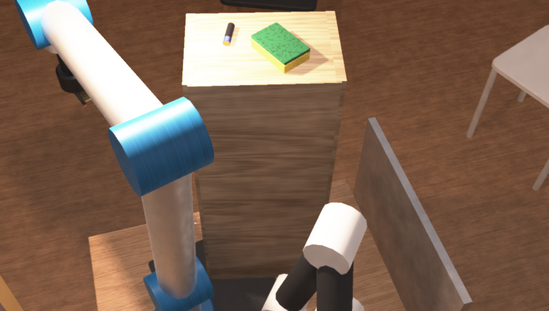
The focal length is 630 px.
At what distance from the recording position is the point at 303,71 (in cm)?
109.6

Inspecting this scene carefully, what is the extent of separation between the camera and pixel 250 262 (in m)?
1.543

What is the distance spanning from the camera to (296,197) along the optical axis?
134.1 cm

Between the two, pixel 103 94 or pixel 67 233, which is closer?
pixel 103 94

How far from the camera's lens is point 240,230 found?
1.431 meters

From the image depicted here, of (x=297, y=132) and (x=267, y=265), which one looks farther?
(x=267, y=265)

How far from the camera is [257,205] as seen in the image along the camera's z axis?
1354mm

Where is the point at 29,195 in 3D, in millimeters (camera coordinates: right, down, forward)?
(-1047, 170, 2705)

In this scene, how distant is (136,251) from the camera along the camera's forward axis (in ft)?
5.410

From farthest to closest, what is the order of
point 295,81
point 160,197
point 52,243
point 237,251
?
point 52,243, point 237,251, point 295,81, point 160,197

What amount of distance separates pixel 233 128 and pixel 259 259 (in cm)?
48.4

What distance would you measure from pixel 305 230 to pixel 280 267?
7.04 inches

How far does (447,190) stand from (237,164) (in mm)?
1734

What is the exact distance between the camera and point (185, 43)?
3.723 ft

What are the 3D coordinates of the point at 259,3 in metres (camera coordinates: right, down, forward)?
(-0.065, -0.677, 2.821)

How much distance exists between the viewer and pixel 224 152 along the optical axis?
1211 mm

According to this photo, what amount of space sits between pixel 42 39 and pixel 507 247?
6.679ft

